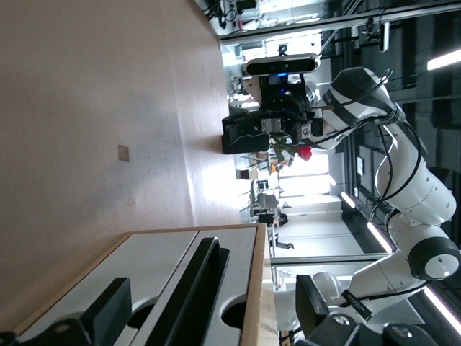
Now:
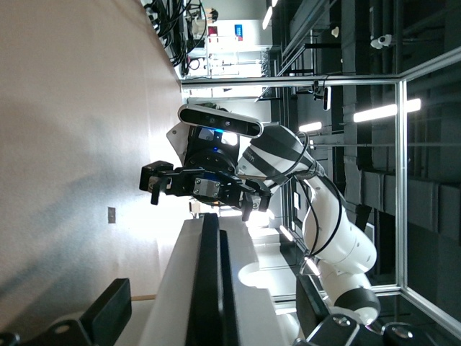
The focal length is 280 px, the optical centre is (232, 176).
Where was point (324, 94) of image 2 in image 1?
[380, 32]
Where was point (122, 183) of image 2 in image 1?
[138, 126]
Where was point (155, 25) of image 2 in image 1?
out of view
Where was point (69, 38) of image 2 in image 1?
out of view
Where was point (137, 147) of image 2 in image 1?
[158, 95]
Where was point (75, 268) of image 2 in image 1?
[78, 194]
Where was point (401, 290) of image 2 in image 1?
out of view
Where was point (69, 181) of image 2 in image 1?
[64, 111]
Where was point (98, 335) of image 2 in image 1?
on the gripper
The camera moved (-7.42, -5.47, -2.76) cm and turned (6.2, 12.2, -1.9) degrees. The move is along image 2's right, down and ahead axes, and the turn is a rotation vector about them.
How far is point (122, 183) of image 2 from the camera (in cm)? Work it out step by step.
In image 1: (138, 126)
Lens distortion: small
Without the rotation = (138, 126) rotated by (-6.2, -12.2, 1.9) degrees = (69, 149)
Shift in x = 69 - 122 = -53 px
Pixels from centre = 69 - 232 = -163 px
Depth = (focal length · move right - pixels from centre · move ahead) / shift = (280 · (-7.42) - (-163) · (-2.76)) / (-53) = (-2077.6 - 449.88) / (-53) = -2527.48 / (-53) = 47.7 cm
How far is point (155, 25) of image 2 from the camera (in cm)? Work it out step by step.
In image 1: out of view, so can't triangulate
Depth ≈ 80.4 cm
